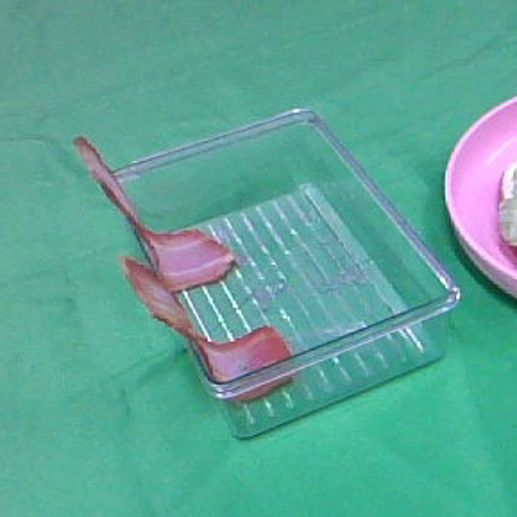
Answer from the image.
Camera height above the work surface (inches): 14
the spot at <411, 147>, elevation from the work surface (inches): 0
